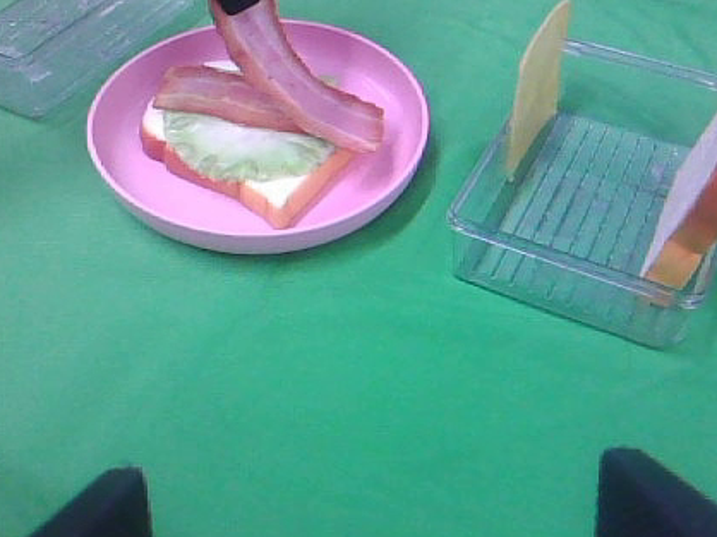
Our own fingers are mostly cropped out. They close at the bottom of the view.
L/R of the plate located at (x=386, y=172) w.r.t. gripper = right
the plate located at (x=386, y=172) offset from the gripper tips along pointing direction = 40.9 cm
